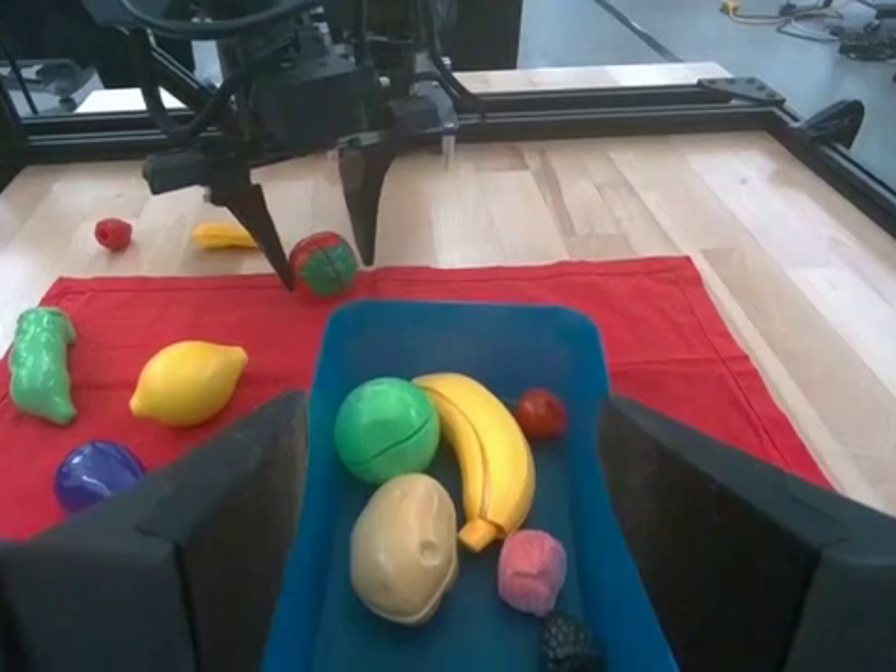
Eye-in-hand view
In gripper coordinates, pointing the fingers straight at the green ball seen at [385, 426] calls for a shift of 17 millimetres to the left and 75 millimetres down.
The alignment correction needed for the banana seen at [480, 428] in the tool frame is 27 millimetres to the right and 83 millimetres down.
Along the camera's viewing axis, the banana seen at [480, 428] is 277 millimetres out.
